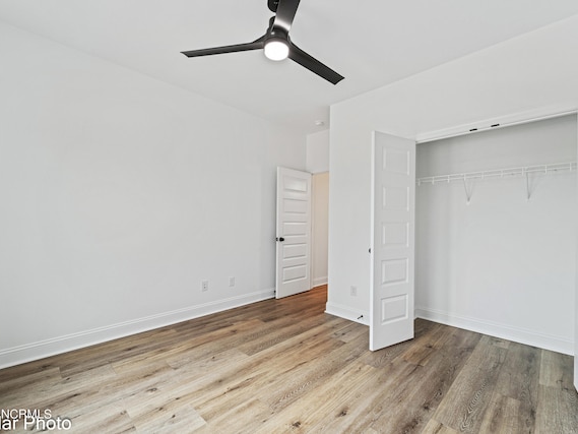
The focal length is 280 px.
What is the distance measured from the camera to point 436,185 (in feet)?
11.8

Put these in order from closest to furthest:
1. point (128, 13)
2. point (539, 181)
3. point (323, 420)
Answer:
1. point (323, 420)
2. point (128, 13)
3. point (539, 181)

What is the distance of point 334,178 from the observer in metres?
3.91

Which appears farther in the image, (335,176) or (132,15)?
(335,176)

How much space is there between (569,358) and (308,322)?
248 cm

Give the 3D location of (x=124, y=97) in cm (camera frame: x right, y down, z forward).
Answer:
(-178, -129, 305)

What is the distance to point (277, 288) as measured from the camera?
4.54 m

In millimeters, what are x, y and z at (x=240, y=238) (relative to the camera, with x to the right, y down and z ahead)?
(-718, 314, 4171)

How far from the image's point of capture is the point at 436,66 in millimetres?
2987

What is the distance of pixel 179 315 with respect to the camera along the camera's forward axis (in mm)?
3485

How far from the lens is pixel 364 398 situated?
204 cm

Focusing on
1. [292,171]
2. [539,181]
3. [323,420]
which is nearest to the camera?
[323,420]

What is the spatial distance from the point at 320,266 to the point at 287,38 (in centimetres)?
433

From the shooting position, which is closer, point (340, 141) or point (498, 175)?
point (498, 175)

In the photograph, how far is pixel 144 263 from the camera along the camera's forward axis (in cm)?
320

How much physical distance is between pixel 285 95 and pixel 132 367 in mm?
3352

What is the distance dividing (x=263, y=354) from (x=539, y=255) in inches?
115

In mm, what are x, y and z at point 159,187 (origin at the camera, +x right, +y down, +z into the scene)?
(-1514, -345, 3317)

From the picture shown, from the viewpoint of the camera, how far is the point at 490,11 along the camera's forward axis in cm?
221

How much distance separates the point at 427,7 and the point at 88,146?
10.6 ft

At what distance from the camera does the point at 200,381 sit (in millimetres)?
2229

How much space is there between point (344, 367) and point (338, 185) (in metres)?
2.22

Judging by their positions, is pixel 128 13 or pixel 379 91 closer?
pixel 128 13
